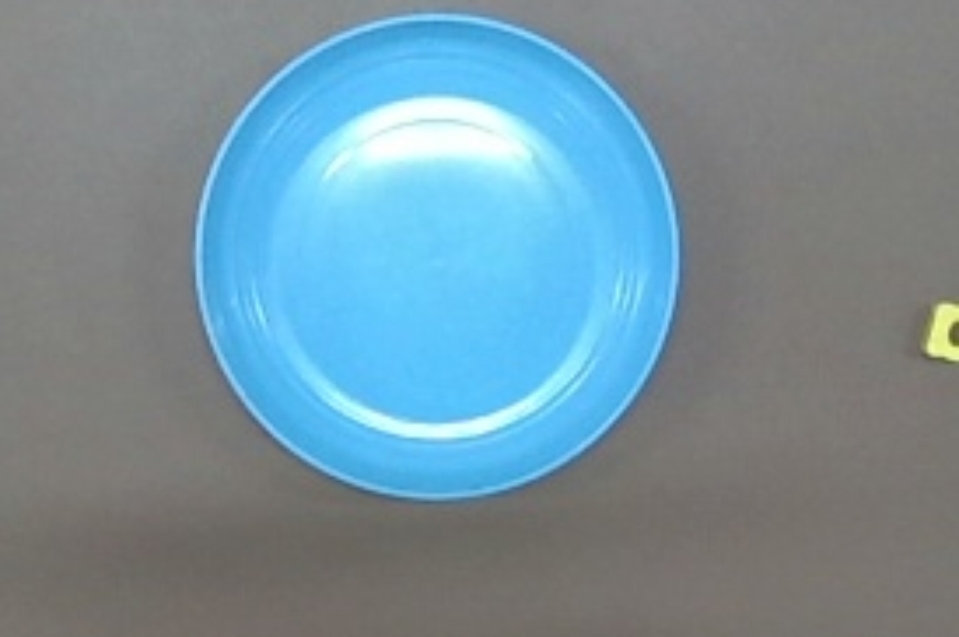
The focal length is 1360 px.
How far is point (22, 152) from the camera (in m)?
0.563
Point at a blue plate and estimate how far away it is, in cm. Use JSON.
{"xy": [439, 218], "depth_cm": 56.8}
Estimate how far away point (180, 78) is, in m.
0.561
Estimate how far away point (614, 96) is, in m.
0.540
